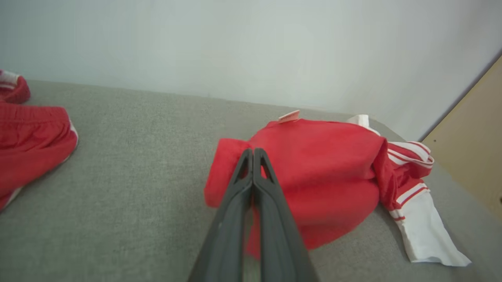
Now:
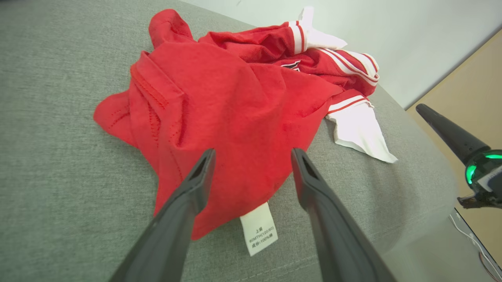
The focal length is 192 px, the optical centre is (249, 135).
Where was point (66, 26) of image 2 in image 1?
[116, 205]
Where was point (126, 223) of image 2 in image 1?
out of view
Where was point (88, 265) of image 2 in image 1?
out of view
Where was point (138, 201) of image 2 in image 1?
out of view
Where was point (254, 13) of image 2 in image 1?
[271, 87]
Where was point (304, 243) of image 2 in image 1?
out of view
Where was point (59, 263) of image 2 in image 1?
out of view
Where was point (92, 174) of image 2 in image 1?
out of view
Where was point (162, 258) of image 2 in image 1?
on the gripper
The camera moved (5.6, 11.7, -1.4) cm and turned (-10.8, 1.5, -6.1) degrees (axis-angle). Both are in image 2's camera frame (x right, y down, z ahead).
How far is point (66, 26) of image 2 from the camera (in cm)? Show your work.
Match in image 1: (116, 205)
Lens distortion: too large to triangulate
Depth by eye ≈ 16.8 cm
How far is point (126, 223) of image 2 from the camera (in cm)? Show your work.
Match in image 1: out of view, so can't triangulate
Depth by eye ≈ 11.5 cm
